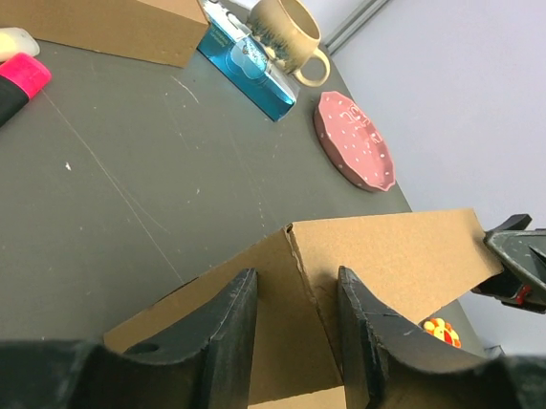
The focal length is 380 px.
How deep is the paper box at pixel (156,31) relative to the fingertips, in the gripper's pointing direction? 30.0 cm
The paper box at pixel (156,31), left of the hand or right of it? Left
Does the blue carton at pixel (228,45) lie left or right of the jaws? Left
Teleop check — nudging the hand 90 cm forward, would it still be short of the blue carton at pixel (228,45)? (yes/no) No
